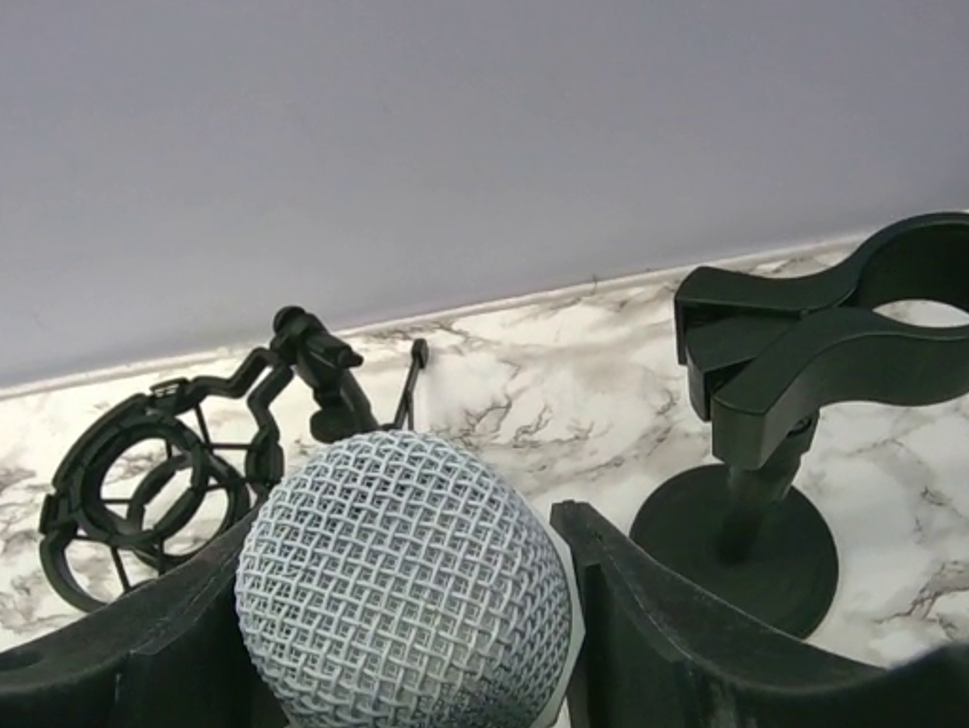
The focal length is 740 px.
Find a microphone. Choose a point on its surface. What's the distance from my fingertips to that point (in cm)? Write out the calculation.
Where the fingertips would meet: pixel (429, 520), depth ≈ 14.9 cm
Microphone: pixel (410, 611), depth ≈ 9.6 cm
Ahead = object depth - fingertip depth = 9.6 - 14.9 = -5.3 cm
Right of the fingertips ≈ 0.0 cm
Down from the fingertips ≈ 0.5 cm
Total distance = sqrt(ahead^2 + right^2 + down^2) = sqrt((-5.3)^2 + 0.0^2 + 0.5^2) = 5.3 cm
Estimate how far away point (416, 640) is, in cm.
9.4
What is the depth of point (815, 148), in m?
0.439
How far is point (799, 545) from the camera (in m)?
0.393
